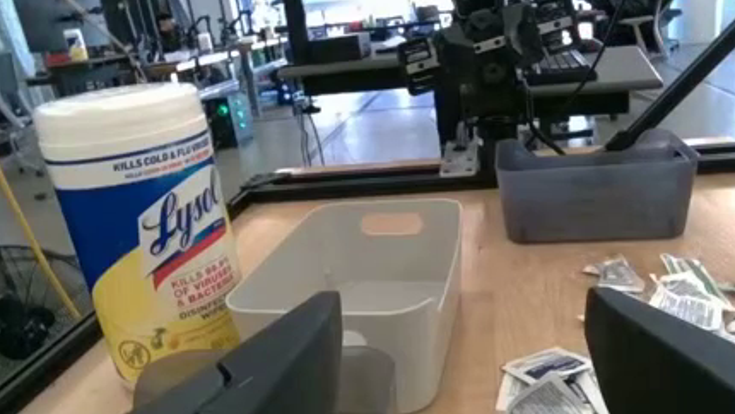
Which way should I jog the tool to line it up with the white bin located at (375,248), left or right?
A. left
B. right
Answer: A
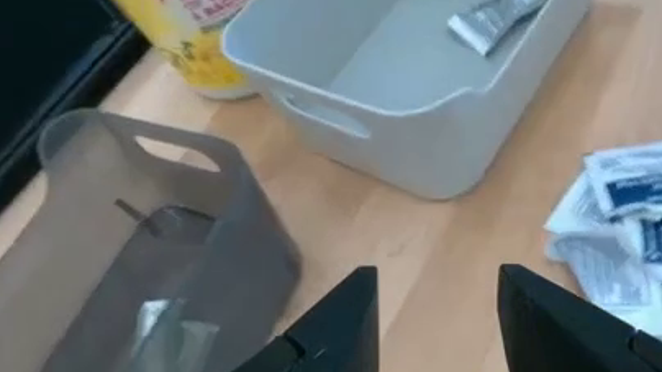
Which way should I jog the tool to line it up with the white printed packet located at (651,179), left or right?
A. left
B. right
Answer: B
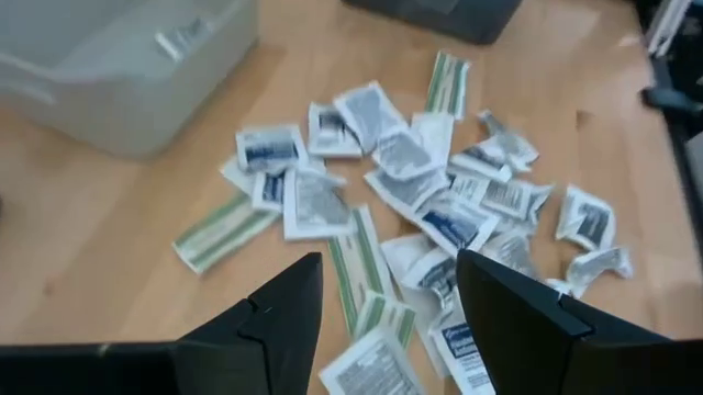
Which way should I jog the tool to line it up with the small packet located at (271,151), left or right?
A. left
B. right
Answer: A
